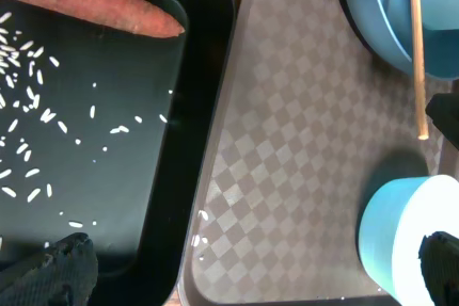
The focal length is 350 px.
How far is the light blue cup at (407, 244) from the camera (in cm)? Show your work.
Actual size ≈ 10.4 cm
Endpoints: (386, 290), (440, 175)
Apparent size = √((440 − 386)² + (290 − 175)²) = 127 px
Depth = focal length × actual size / apparent size = 350 × 10.4 / 127 = 28.7 cm
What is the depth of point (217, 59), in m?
0.189
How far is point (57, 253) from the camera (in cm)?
7.9
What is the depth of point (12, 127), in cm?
16.3
